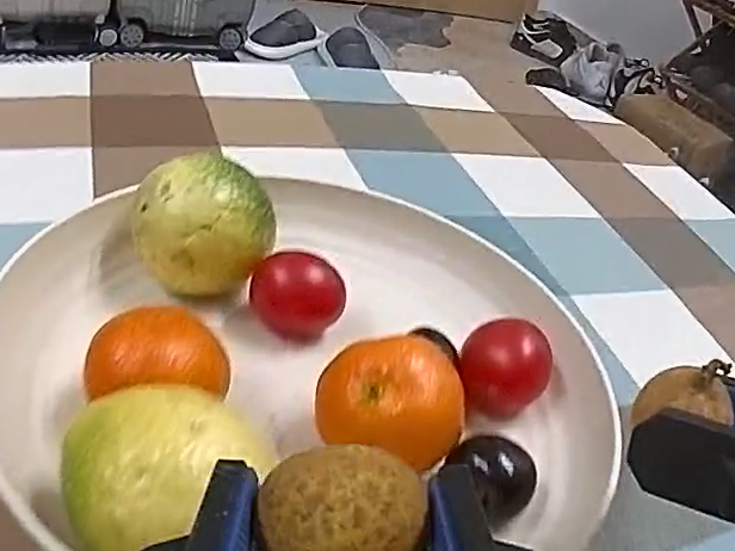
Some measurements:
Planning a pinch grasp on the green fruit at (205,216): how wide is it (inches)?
1.8 inches
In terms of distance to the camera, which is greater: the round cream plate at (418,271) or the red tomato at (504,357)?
The round cream plate
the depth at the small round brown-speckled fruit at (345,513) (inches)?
4.2 inches
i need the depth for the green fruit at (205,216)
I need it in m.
0.231 metres
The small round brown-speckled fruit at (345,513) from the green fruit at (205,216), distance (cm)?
14.4 centimetres
